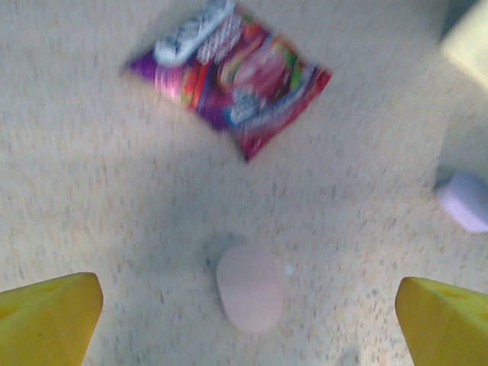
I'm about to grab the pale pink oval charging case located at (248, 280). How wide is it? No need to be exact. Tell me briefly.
47mm, roughly.
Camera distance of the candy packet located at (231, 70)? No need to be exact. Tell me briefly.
Its depth is about 256mm.
